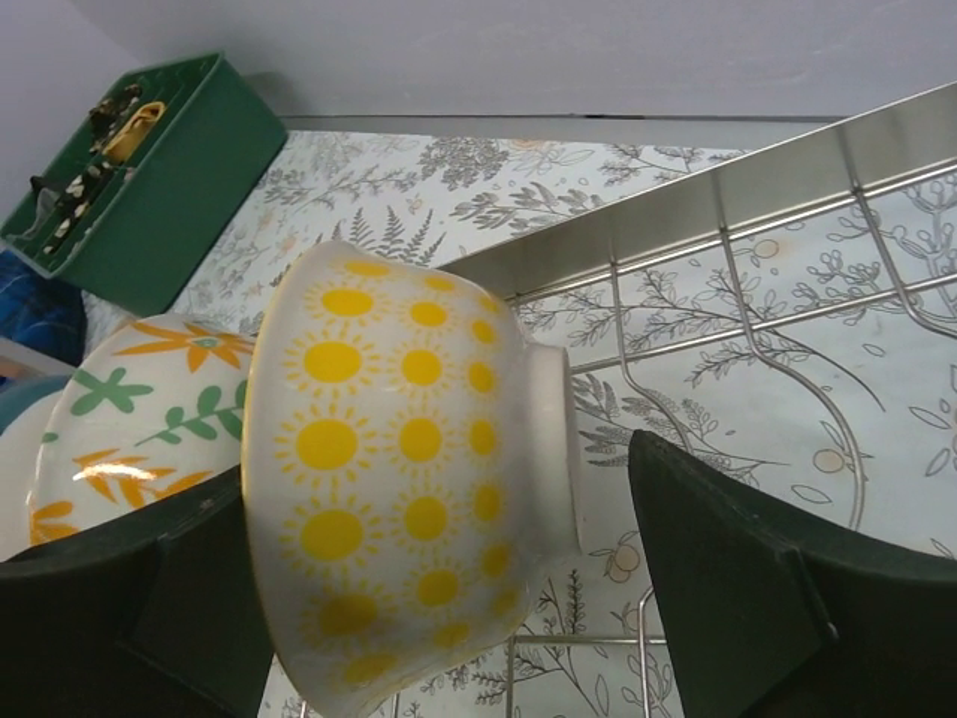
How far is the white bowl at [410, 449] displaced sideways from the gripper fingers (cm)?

1.1 cm to the left

